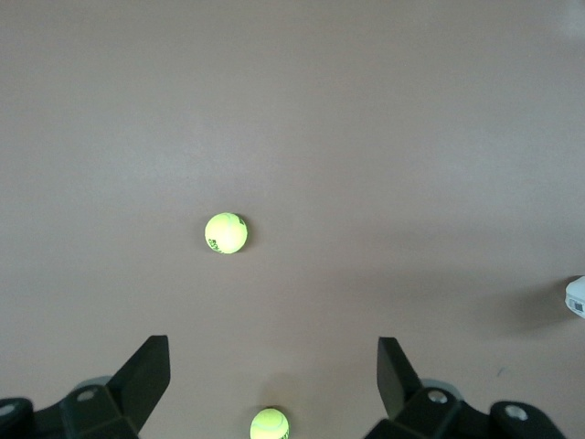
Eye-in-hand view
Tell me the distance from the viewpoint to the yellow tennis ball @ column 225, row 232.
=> 56.1cm
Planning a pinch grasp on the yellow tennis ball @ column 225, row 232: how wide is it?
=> 6.6cm
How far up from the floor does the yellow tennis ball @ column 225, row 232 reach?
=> 5.9cm
